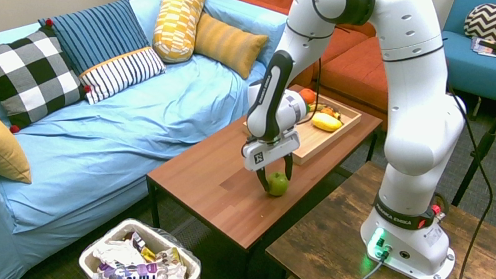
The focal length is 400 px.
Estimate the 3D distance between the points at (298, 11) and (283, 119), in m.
0.278
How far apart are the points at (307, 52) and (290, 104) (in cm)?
17.9
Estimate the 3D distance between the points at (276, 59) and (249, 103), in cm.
23.2
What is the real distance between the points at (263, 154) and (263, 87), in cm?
27.0
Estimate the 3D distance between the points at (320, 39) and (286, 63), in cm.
9.2
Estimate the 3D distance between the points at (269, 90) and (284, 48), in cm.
10.8
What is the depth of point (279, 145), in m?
1.216
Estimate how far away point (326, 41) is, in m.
0.915
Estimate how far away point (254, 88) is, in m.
1.117
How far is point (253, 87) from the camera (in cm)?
111.9
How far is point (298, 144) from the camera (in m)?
1.252
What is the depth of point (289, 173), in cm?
126.9
